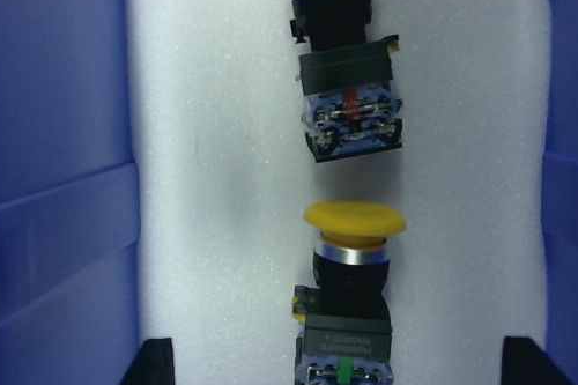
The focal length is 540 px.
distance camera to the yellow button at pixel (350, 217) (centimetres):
19.8
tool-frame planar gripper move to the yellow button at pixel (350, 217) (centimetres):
right by 0.6, up by 3.0
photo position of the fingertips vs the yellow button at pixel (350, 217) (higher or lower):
lower
